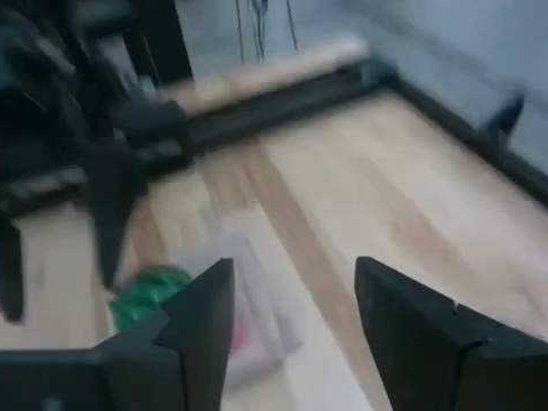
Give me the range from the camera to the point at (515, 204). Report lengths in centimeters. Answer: 32.8
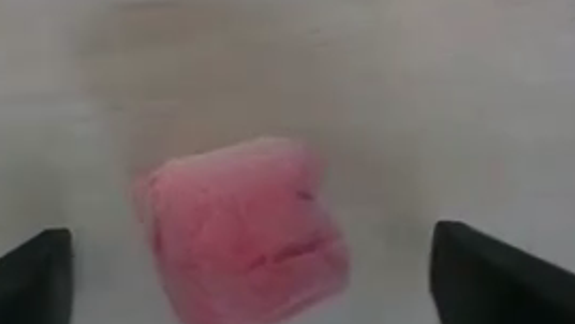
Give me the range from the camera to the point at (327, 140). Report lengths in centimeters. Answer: 11.5
